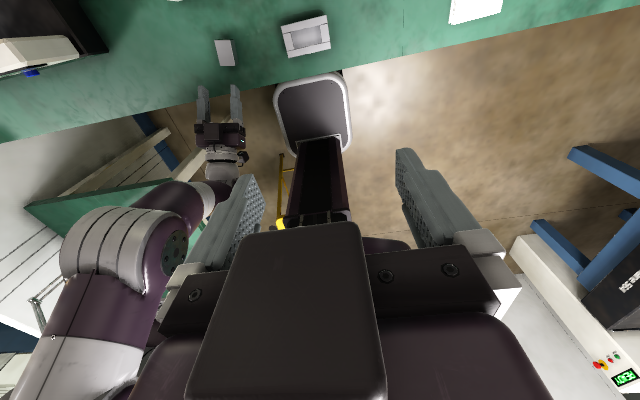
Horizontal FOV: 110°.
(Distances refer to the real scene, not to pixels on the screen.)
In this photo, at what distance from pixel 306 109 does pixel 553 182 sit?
2027 millimetres

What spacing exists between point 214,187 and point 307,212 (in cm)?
44.3

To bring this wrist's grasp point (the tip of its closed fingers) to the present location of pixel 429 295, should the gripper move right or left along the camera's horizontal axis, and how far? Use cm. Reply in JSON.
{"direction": "right", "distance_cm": 2.5}

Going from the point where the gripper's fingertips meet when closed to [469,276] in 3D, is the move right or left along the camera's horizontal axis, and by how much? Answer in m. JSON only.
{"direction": "right", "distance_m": 0.037}

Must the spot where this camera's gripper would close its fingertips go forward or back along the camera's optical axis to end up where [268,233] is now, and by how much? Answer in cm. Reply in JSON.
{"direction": "back", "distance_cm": 9.9}

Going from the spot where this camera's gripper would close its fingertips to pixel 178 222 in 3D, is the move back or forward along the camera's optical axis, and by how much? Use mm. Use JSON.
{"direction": "forward", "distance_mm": 103}

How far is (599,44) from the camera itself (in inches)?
48.34

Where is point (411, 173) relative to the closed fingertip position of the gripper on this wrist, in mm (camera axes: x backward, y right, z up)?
(38, 45, -1)

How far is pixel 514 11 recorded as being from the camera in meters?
0.488

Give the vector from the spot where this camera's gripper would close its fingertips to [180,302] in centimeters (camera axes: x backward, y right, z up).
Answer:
(8.5, -4.8, -4.8)

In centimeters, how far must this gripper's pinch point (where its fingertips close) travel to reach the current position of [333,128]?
118.9

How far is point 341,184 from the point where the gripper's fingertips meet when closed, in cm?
76.9

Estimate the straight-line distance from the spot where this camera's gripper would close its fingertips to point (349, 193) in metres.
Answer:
1.730

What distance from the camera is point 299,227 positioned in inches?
2.28

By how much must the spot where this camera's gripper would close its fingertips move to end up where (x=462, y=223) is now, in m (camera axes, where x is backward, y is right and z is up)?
(0.070, 0.051, -0.024)

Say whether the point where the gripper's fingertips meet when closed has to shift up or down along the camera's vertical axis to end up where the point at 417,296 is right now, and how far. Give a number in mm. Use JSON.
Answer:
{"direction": "down", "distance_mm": 40}

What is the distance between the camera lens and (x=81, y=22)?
1.583ft

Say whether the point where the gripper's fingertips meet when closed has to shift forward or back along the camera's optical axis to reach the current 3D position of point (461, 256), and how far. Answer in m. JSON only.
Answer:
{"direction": "back", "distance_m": 0.091}

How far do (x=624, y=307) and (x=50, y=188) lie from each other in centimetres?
305.2

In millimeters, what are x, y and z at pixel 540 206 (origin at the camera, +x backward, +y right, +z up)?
(-1939, 1888, -56)
